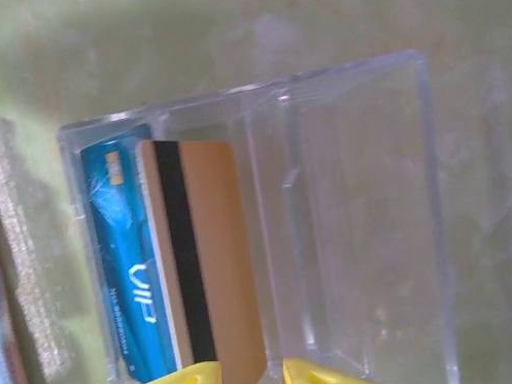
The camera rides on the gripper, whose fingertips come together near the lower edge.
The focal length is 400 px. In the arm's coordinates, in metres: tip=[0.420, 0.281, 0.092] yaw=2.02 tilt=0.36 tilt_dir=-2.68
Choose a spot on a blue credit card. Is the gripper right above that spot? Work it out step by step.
Blue credit card: pixel (124, 273)
Spot straight below the gripper: (251, 308)
Error right in the image: about -0.045 m
Error up in the image: about 0.014 m
Image right, in the arm's axes = (cos(yaw), sin(yaw)) = (cos(2.02), sin(2.02)) = (-0.434, 0.901)
Image up, in the arm's axes = (-sin(yaw), cos(yaw)) = (-0.901, -0.434)
Move = error right * image right + error up * image up = -0.045 * (-0.434, 0.901) + 0.014 * (-0.901, -0.434) = (0.007, -0.047) m
Goal = tip + move = (0.420, 0.281) + (0.007, -0.047) = (0.427, 0.234) m
Distance to move = sqrt(0.007^2 + (-0.047)^2) = 0.048 m
Lined up (within 0.02 m)? 0.048 >= 0.02, so no
